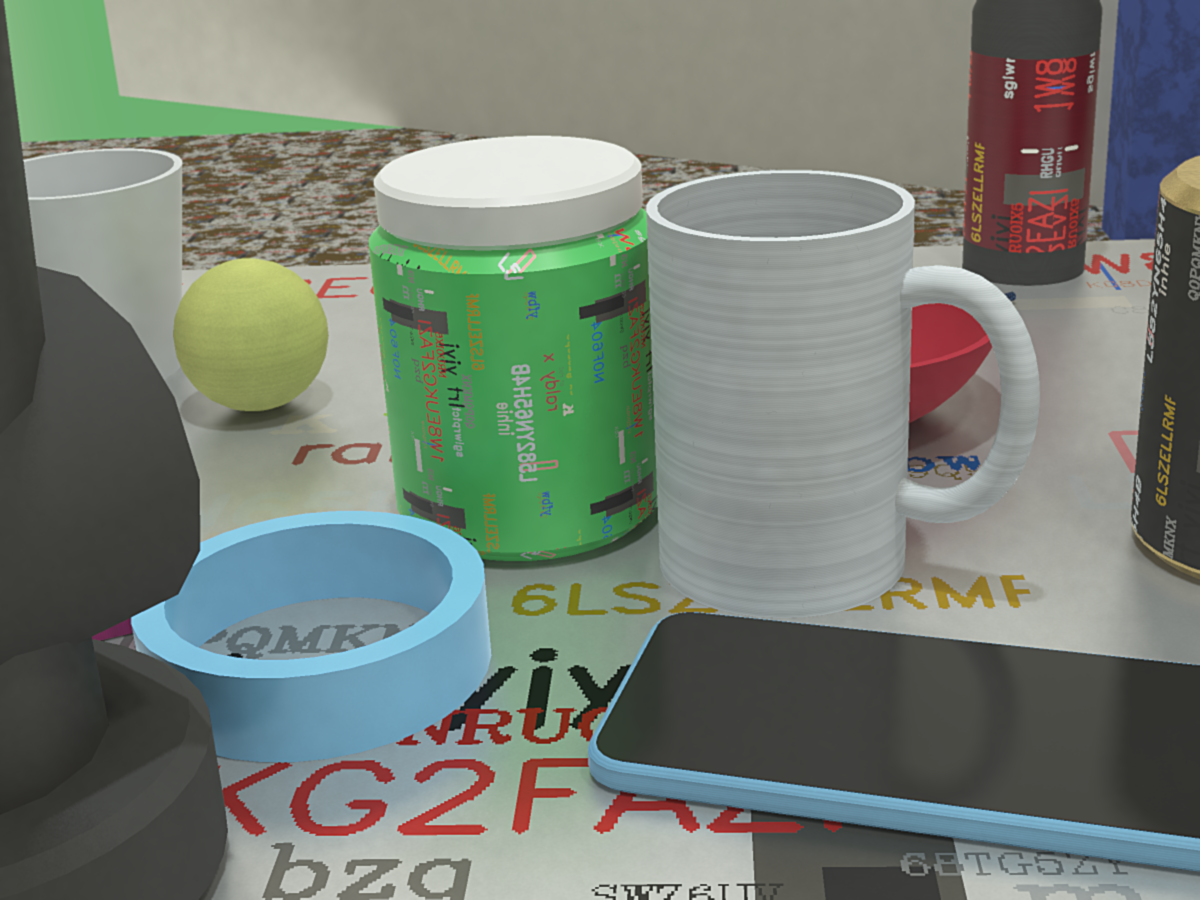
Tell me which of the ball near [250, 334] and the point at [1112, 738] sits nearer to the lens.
point at [1112, 738]

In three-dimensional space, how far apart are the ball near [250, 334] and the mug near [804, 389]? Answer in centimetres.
23.9

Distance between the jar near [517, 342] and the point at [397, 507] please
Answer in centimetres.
8.5

